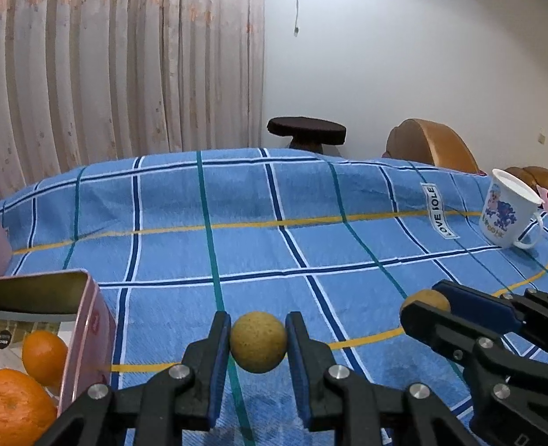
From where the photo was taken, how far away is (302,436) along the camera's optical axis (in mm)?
111

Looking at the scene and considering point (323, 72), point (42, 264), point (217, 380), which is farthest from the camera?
point (323, 72)

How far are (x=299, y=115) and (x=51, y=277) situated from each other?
2.519 metres

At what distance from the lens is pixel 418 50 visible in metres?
1.824

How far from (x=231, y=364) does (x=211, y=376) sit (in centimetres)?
8.6

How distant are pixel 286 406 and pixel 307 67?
2.563 meters

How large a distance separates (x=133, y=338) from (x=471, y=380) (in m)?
0.196

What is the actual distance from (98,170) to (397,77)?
2.542m

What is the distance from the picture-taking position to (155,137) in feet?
3.879

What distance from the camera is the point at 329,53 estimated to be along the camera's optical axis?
6.771ft

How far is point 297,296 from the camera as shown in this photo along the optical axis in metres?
0.207

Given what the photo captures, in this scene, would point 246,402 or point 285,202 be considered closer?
point 246,402

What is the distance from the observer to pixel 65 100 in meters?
0.706

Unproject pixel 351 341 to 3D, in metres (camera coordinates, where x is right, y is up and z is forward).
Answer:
(0.056, -0.081, 0.171)

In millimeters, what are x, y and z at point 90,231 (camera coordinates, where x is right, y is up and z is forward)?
(-203, -4, 252)

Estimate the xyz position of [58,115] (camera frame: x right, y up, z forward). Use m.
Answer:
(-0.768, 0.422, 0.698)

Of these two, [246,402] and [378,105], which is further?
[378,105]

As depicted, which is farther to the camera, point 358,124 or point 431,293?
point 358,124

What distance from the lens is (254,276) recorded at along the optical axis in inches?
8.80

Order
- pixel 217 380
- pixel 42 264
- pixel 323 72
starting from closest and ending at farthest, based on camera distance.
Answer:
pixel 217 380 < pixel 42 264 < pixel 323 72

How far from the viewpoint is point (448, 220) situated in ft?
1.127

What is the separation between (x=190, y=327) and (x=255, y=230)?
0.135m

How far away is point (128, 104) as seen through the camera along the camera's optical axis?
102.9cm
